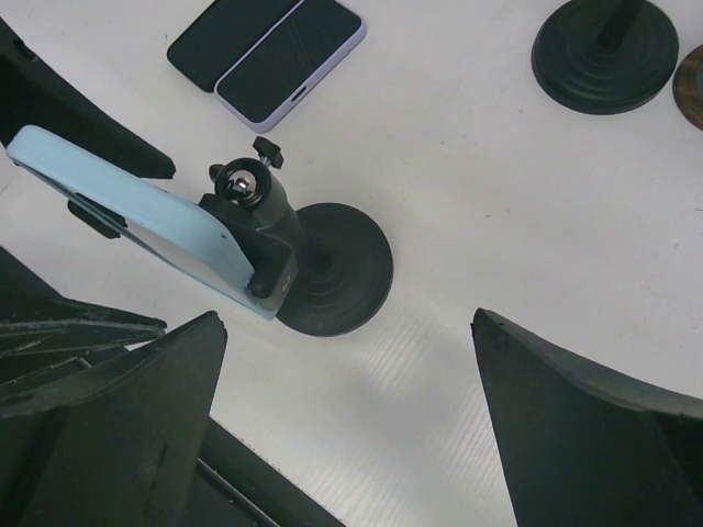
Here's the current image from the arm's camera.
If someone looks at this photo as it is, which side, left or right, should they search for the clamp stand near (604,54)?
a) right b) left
a)
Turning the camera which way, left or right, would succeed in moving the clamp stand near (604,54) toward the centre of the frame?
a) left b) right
b)
